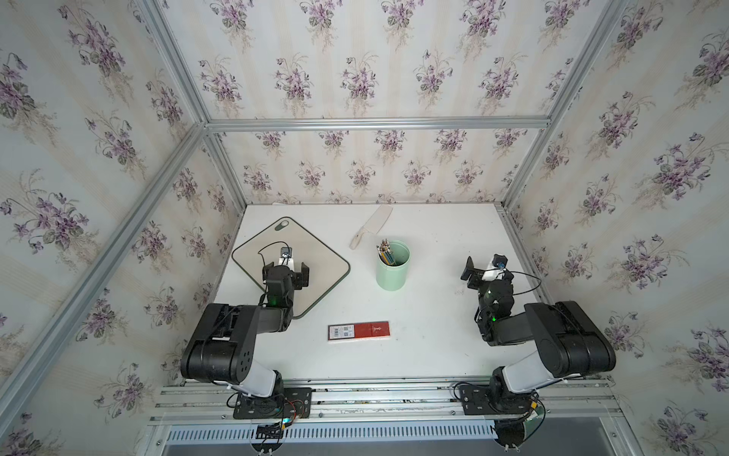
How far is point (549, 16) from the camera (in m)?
0.766
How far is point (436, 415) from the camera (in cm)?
73.4
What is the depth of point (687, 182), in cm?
61.3
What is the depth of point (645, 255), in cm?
69.8
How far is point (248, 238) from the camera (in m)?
1.105
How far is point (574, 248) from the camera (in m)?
0.913
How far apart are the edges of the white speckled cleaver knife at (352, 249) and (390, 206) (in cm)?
28.7
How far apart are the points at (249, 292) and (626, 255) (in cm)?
98.4
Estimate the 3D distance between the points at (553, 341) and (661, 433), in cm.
51.5
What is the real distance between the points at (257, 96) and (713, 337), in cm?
130.5
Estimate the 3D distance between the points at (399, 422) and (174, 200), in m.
0.906
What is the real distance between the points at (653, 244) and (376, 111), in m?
0.856
